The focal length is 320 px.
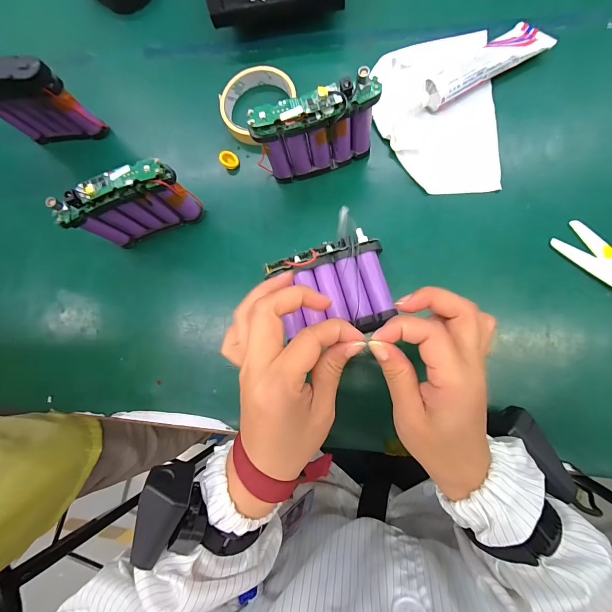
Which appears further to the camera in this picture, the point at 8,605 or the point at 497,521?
the point at 8,605

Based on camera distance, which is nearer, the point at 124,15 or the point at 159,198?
the point at 159,198

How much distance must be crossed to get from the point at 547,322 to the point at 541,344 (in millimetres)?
22

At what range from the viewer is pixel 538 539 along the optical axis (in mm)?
211

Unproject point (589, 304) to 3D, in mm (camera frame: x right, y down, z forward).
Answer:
(261, -2, 290)

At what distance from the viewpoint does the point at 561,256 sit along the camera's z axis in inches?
11.84

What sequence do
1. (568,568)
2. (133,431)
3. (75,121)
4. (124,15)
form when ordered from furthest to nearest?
(133,431) > (124,15) > (75,121) > (568,568)

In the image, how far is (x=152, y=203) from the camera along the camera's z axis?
31.6cm

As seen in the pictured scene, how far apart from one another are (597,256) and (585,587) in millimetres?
263

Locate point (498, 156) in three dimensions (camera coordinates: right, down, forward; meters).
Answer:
(0.200, -0.155, 0.328)

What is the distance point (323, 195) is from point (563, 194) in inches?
9.49

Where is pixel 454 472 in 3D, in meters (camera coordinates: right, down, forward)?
(0.095, 0.106, 0.201)

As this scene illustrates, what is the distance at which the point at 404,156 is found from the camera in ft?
1.107

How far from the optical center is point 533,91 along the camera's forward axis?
0.333 metres

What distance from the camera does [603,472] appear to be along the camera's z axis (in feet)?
0.889

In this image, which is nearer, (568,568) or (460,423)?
(460,423)

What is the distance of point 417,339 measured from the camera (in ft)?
0.646

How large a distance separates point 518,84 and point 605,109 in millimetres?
90

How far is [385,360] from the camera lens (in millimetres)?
209

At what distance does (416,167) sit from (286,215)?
0.489ft

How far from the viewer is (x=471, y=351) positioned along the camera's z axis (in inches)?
7.85

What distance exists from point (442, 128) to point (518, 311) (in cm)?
20.8

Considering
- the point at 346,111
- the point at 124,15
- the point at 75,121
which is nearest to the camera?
the point at 346,111
